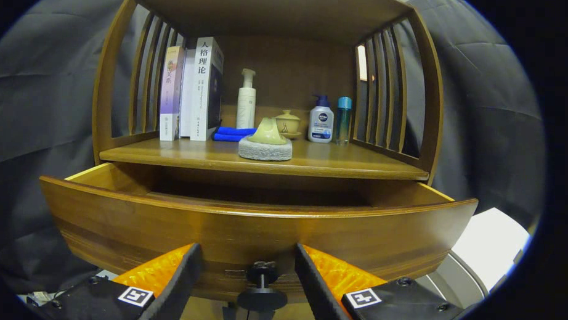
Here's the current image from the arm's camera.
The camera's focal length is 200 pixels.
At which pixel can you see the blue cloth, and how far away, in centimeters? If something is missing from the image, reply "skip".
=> [232, 132], 40.3 cm
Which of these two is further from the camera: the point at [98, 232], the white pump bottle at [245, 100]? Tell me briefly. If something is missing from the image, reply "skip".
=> The farther one is the white pump bottle at [245, 100].
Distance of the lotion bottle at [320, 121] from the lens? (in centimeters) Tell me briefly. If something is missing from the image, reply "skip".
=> About 49.4 cm from the camera.
